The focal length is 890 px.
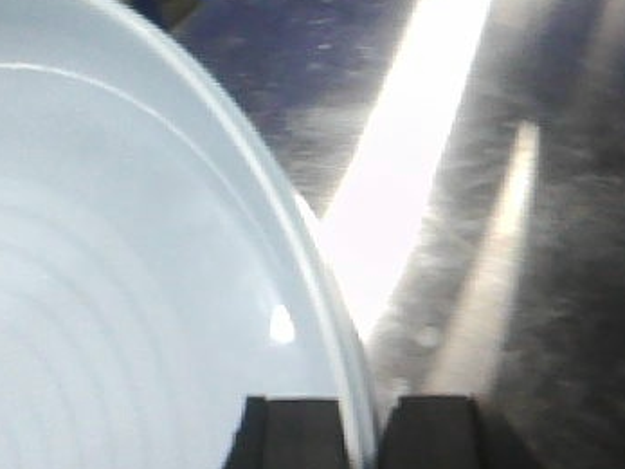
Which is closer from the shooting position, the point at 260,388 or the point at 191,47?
the point at 260,388

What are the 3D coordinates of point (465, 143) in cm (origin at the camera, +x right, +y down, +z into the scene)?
(7.4, -4.4, 42.5)

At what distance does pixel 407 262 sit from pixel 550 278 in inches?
2.38

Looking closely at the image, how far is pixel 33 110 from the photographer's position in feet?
0.56

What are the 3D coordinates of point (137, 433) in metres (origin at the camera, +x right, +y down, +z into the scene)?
(-0.031, 0.036, 0.163)

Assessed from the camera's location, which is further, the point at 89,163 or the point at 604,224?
the point at 604,224

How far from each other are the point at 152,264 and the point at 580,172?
0.29 m

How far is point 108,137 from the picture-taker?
165 millimetres

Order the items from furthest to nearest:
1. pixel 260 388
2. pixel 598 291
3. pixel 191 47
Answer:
pixel 191 47
pixel 598 291
pixel 260 388

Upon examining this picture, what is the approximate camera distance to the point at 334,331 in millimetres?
110

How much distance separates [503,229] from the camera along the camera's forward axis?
1.274ft

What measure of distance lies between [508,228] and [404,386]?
9.1cm

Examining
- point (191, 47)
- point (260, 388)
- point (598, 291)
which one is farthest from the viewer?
point (191, 47)

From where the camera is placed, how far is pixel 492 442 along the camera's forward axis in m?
0.10

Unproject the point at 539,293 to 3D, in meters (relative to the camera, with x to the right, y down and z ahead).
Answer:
(0.094, 0.024, 0.365)

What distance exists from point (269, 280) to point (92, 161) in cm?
4.3

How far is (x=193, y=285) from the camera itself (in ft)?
0.52

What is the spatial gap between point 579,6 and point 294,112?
16.8 centimetres

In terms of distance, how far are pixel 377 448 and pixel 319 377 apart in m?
0.04

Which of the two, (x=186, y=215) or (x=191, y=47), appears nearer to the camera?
(x=186, y=215)

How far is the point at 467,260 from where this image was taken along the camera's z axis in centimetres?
37.9

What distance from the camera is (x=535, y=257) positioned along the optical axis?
14.83 inches

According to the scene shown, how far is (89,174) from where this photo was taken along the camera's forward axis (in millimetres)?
168
